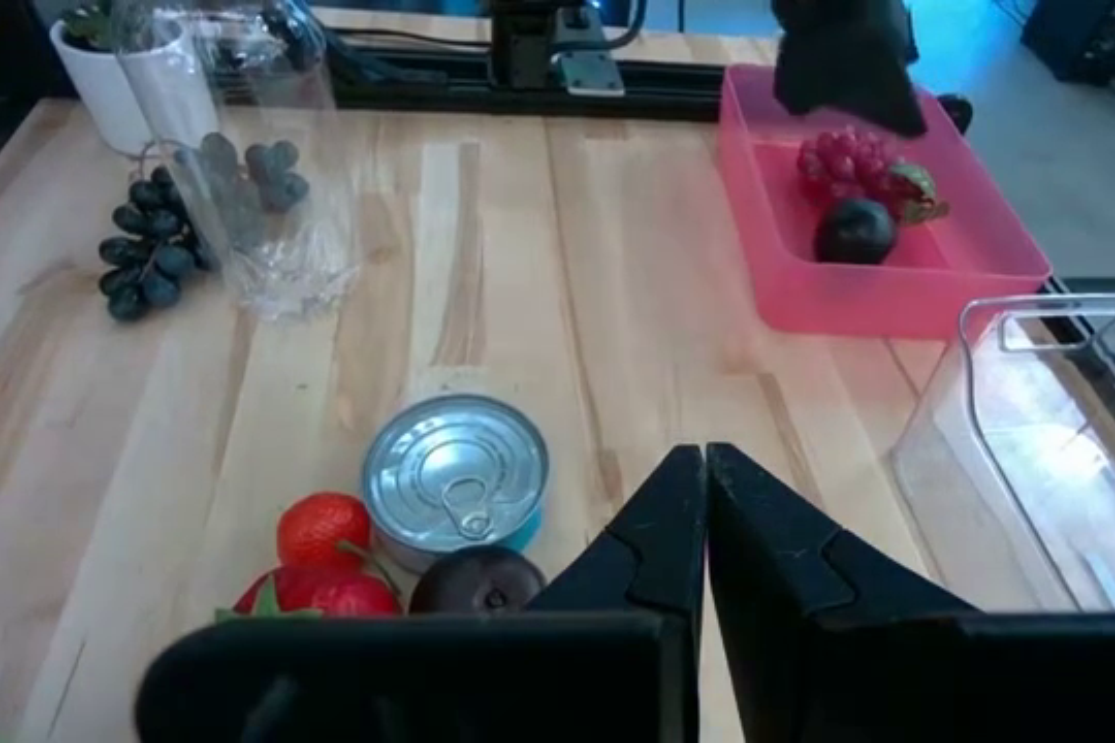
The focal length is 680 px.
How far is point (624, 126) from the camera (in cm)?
59.4
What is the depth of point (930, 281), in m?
0.417
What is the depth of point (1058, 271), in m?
2.032
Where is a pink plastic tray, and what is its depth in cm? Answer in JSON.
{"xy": [967, 256], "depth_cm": 50.6}
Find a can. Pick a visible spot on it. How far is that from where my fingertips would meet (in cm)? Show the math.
Where the fingertips would meet: pixel (718, 480), depth ≈ 10.9 cm
Can: pixel (457, 465), depth ≈ 31.9 cm
Ahead = object depth − fingertip depth = 31.9 − 10.9 = 21.0 cm
Right of the fingertips ≈ -10.3 cm
Down from the fingertips ≈ 2.9 cm
Total distance = √(ahead² + right² + down²) = √(21.0² + (-10.3)² + 2.9²) = 23.6 cm
